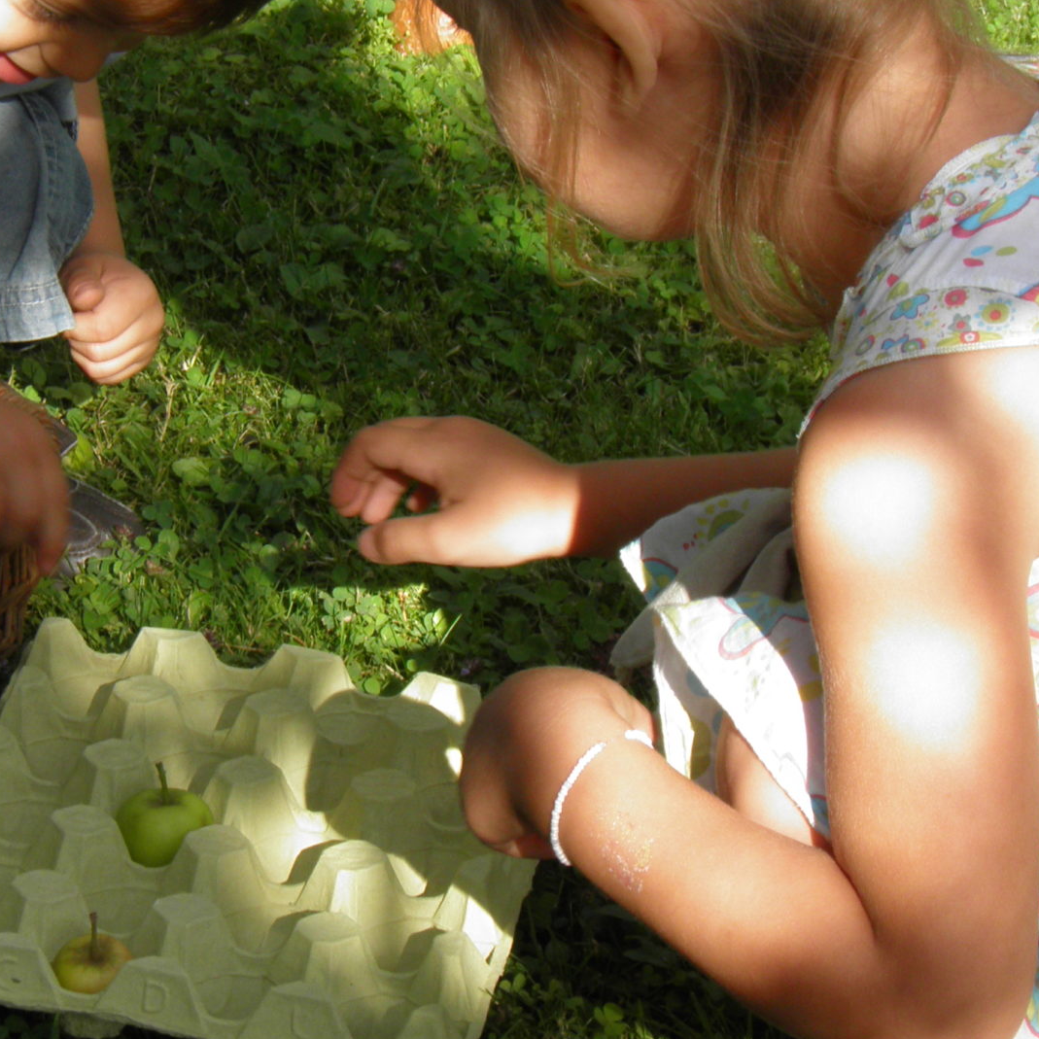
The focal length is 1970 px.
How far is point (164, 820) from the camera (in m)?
2.363
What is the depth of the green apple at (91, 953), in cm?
217.4
